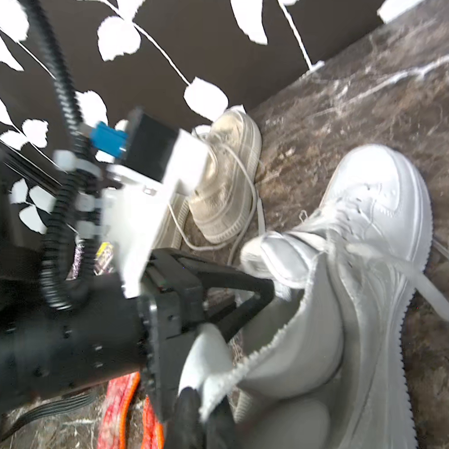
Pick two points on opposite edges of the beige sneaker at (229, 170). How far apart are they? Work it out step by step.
Physical size ≈ 21.2 cm
Edge pixels: (210, 242), (245, 114)
Size in the image = √((245 − 210)² + (242 − 114)²) = 133 px
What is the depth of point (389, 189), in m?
0.24
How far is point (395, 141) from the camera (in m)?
0.33
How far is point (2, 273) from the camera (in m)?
0.12
